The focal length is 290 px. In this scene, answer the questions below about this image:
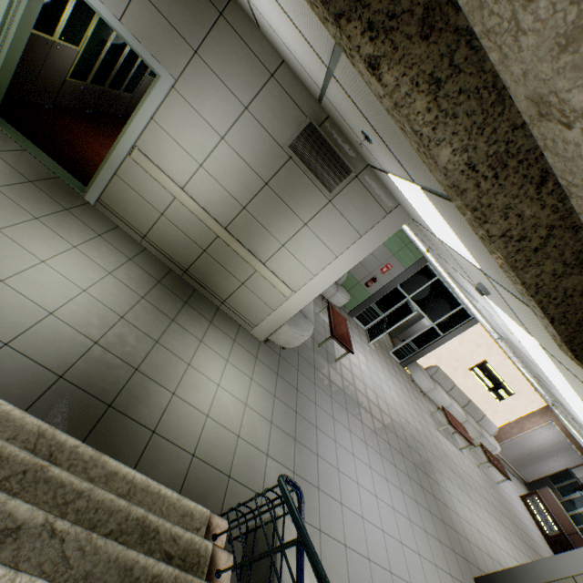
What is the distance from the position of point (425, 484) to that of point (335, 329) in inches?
161

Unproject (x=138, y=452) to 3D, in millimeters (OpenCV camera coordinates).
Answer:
(-1433, 1510, 2738)

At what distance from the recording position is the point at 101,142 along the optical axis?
18.8 feet

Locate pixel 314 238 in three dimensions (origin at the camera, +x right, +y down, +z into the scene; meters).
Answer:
(0.36, -0.83, 4.52)

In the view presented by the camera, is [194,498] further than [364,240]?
No

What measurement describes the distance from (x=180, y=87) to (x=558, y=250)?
4.28m

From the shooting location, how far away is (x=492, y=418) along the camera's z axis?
13.1 m

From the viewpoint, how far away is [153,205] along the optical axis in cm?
440

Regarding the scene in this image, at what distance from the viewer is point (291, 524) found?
108 inches

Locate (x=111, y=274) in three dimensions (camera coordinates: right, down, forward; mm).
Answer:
(-2369, -222, 3838)

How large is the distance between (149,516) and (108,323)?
204cm

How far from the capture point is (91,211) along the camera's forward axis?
4.30 m

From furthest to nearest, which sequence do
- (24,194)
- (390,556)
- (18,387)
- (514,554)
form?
1. (514,554)
2. (390,556)
3. (24,194)
4. (18,387)

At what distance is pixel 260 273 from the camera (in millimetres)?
4785

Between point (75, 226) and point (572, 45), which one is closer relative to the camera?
point (572, 45)

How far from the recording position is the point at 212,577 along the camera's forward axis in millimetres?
2232

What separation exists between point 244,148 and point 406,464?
7.29m

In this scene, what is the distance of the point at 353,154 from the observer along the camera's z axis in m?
3.96

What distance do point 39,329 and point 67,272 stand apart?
855 mm

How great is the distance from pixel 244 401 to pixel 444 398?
10.2m

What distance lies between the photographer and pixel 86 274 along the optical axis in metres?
3.55

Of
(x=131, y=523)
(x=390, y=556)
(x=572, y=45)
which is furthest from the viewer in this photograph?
(x=390, y=556)
